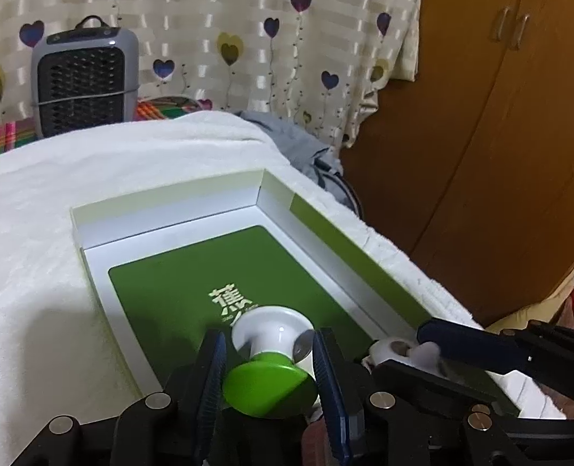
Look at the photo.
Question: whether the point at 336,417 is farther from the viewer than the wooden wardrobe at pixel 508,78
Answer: no

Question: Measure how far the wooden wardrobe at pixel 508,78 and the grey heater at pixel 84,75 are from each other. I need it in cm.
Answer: about 82.3 cm

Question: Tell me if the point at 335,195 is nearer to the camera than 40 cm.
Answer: no

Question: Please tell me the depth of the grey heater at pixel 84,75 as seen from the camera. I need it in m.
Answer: about 0.250 m

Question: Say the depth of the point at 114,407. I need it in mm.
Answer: about 120 mm

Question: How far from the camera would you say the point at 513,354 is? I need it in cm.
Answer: about 12.1 cm

